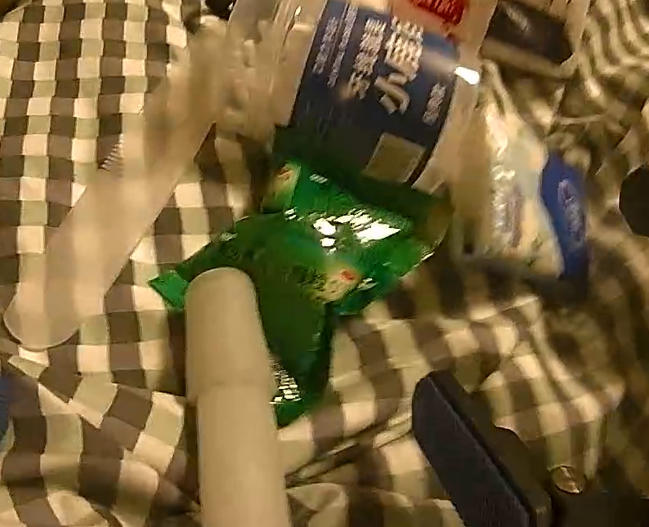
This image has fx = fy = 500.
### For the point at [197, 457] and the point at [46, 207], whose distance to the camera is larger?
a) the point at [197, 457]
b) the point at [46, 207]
b)

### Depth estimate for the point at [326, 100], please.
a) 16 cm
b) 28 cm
a)

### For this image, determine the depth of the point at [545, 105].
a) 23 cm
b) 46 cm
a)

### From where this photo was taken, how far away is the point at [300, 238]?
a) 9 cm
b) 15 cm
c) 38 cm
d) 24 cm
b)

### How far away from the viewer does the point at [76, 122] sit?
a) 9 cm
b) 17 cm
b)

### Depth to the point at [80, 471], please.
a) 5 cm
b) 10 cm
b)

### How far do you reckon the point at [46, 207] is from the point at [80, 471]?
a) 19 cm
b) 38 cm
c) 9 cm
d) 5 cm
c)

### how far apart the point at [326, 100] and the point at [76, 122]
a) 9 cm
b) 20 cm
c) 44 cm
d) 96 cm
a)

